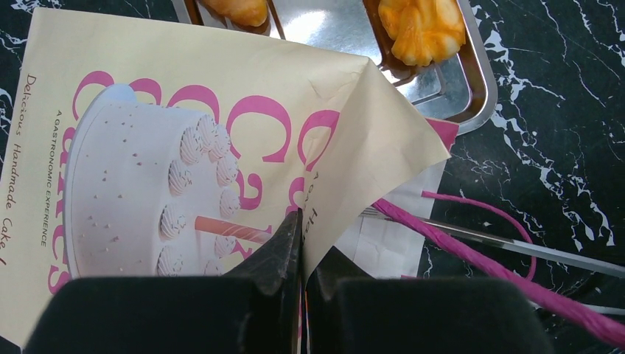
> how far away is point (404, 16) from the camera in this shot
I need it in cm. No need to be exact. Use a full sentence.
The distance between the camera and point (404, 16) comes out to 28 cm.
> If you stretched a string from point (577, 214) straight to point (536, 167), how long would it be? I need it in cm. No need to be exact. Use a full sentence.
The straight-line distance between point (577, 214) and point (536, 167) is 6 cm.
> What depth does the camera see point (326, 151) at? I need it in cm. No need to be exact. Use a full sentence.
From the lens, point (326, 151) is about 14 cm away.
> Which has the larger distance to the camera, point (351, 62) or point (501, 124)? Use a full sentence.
Seen from the camera, of point (351, 62) and point (501, 124) the further one is point (501, 124).
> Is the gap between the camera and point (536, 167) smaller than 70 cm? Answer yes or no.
yes
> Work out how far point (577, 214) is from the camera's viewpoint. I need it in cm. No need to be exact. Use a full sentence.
Relative to the camera, point (577, 214) sits at a depth of 30 cm.
